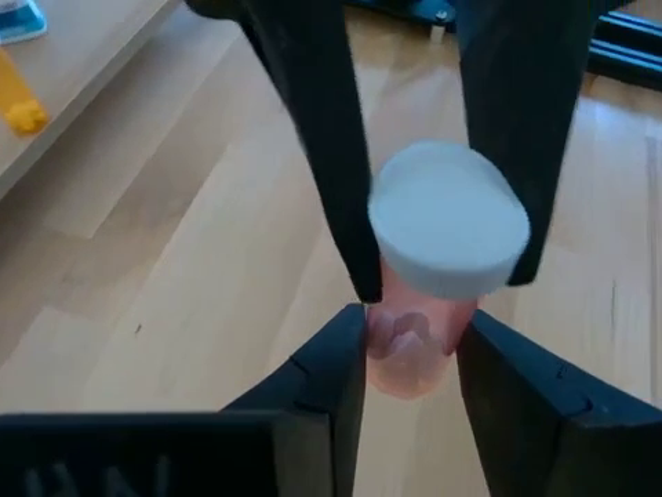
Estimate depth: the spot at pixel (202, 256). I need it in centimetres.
I'd say 31.5 centimetres.
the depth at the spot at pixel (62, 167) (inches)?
That's 13.7 inches.
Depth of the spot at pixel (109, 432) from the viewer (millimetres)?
Around 36 millimetres.
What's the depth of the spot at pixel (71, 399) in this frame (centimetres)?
I'd say 26.5 centimetres.
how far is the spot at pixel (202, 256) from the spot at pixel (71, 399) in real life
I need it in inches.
About 4.4 inches, straight-line.
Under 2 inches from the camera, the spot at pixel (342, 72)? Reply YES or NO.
NO
